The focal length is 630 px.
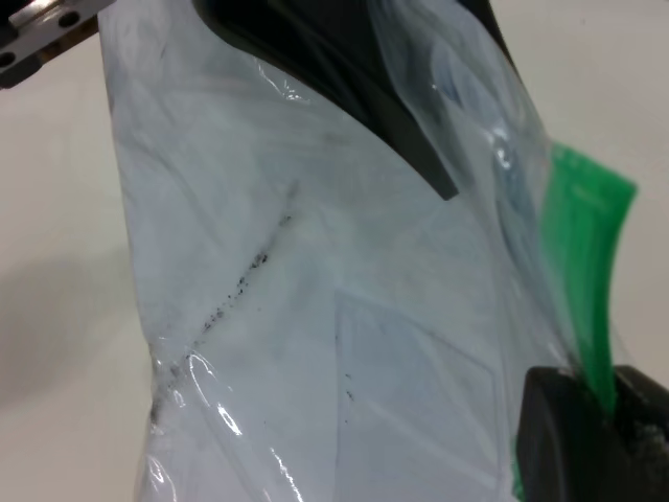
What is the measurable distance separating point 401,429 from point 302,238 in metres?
0.120

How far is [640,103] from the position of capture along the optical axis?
345 mm

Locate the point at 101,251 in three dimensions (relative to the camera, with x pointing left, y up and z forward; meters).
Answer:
(0.150, 0.003, 0.422)

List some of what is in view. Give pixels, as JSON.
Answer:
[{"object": "zipper", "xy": [590, 261]}]

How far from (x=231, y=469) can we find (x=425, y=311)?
12.4cm

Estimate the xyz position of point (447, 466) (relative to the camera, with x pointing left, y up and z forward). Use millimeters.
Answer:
(-54, -95, 288)

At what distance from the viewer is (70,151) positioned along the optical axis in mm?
487

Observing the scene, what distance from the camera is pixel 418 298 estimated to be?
0.325 meters

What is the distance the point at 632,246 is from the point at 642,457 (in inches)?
8.65

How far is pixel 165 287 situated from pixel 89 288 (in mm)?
62

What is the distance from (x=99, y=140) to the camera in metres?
0.482

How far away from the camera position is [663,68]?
0.352m

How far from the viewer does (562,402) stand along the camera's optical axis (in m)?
0.114

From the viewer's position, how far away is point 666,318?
28.4cm

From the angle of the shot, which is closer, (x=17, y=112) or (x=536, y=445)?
(x=536, y=445)

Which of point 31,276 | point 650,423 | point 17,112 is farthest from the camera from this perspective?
point 17,112

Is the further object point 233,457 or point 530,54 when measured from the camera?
point 530,54

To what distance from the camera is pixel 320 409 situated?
318 millimetres
